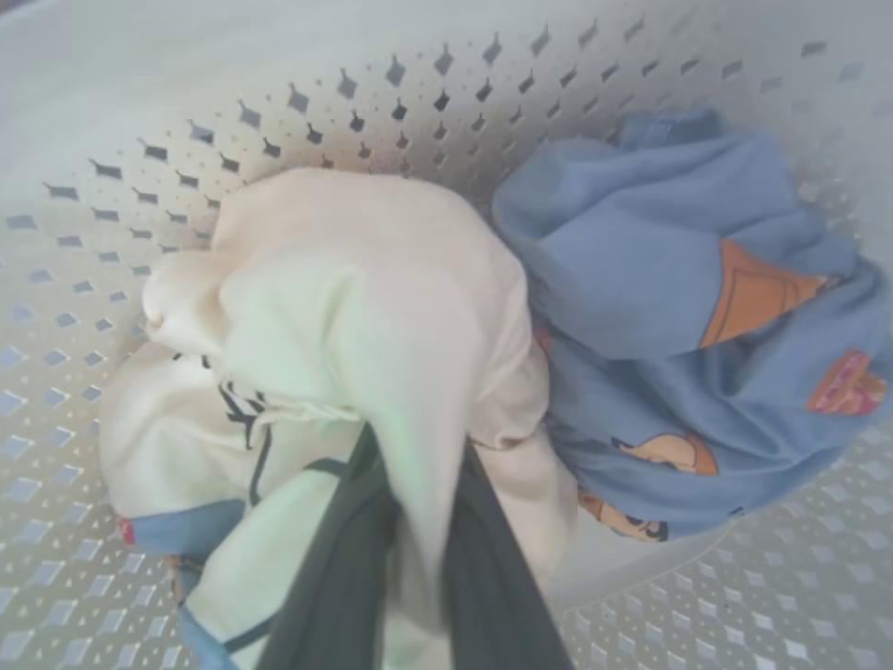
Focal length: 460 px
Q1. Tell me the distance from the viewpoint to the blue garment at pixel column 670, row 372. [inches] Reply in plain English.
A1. From the lens, the blue garment at pixel column 670, row 372 is about 5.2 inches away.

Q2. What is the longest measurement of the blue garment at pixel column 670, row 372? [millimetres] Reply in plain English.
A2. The real-world length of the blue garment at pixel column 670, row 372 comes to approximately 134 millimetres.

